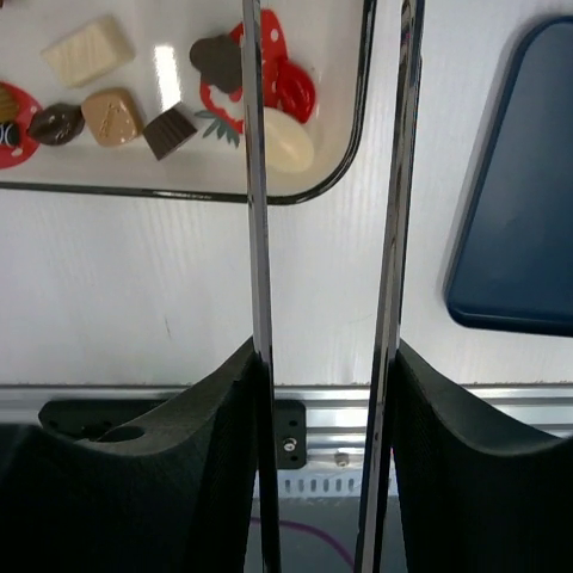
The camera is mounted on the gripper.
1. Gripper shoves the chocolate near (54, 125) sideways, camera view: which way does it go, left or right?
left
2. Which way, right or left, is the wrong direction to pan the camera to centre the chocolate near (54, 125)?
right
